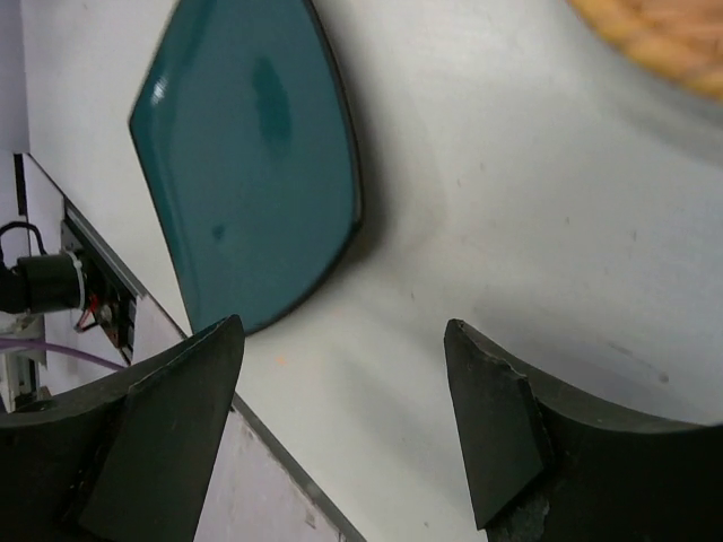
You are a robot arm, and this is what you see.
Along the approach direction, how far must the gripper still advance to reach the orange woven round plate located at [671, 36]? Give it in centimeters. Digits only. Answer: 2.0
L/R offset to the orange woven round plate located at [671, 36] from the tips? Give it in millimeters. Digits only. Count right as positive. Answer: 73
